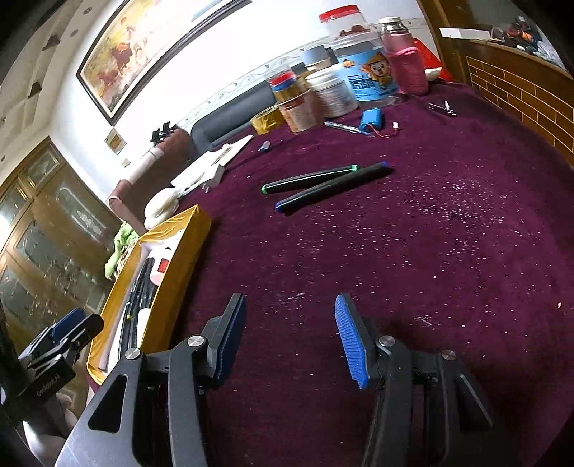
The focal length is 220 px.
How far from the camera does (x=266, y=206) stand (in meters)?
0.315

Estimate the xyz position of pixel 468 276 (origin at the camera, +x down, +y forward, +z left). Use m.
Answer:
(0.025, 0.124, -0.136)

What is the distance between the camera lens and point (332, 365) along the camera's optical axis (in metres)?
0.139

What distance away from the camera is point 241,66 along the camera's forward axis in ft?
4.208

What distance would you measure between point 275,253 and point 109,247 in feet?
11.186

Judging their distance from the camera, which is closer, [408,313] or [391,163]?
[408,313]

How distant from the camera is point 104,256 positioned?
7.685 feet

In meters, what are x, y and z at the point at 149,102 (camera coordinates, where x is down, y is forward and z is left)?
(-1.352, 1.477, 1.335)

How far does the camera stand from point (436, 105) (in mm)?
261

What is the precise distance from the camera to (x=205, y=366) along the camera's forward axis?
66 millimetres

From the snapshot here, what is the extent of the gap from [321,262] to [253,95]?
5.107ft

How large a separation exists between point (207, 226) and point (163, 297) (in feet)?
0.480

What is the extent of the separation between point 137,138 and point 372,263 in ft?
8.546

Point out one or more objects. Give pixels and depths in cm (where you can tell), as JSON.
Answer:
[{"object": "pen", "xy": [344, 128], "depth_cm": 34.8}, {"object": "brick-pattern ledge", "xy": [520, 93]}, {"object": "yellow-edged box", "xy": [187, 248], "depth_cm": 29.6}, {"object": "blue battery pack", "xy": [371, 119], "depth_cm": 30.5}]

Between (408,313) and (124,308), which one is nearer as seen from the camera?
(408,313)

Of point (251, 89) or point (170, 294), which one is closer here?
point (170, 294)

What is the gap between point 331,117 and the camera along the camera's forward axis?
16.33 inches

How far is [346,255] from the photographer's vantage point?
0.642 ft
